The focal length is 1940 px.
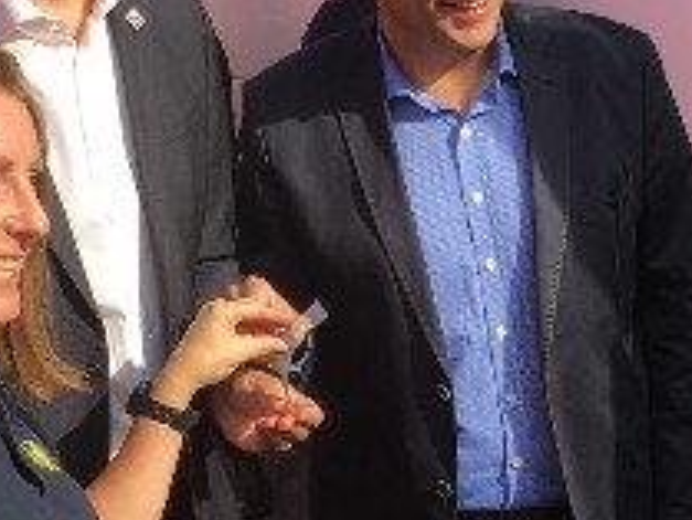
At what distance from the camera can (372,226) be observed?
8.77ft

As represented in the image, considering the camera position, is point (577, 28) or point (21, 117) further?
point (577, 28)

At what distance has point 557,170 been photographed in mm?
2687

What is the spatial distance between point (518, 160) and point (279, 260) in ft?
1.23

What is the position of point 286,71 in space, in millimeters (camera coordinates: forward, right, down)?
(2821, -87, -274)

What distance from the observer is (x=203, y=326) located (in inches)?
90.3

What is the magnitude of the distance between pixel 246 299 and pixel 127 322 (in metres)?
0.40

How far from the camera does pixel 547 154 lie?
2.69 m

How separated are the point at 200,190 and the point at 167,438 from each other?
1.81 ft

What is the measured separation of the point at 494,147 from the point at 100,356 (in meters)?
0.62

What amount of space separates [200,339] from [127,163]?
468 mm

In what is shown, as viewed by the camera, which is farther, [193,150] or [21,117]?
[193,150]

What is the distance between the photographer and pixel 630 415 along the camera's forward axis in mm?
2758

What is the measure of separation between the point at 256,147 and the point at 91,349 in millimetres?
413

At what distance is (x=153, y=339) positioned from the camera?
267 centimetres

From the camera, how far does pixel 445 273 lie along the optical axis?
106 inches

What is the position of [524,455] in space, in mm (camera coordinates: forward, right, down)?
(2730, 252, 275)

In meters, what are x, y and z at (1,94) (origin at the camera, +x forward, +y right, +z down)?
(1.89, -0.34, -0.16)

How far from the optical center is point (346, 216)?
2.70 metres

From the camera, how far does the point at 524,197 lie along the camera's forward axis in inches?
107

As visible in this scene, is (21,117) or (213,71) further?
(213,71)
